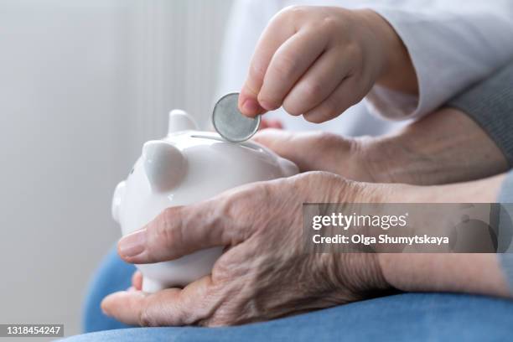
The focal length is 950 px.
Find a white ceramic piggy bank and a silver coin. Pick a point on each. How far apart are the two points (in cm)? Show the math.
White ceramic piggy bank: pixel (186, 185), depth ≈ 51.4 cm
Silver coin: pixel (233, 120), depth ≈ 54.4 cm
Offset in the image plane ≈ 4.4 cm
Depth offset = 54.4 - 51.4 = 3.0 cm
Straight-line distance = sqrt(offset in the image plane^2 + depth offset^2) = sqrt(4.4^2 + 3.0^2) = 5.3 cm
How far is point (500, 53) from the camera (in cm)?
66.9
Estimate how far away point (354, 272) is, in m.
0.485
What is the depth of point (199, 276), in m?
0.516
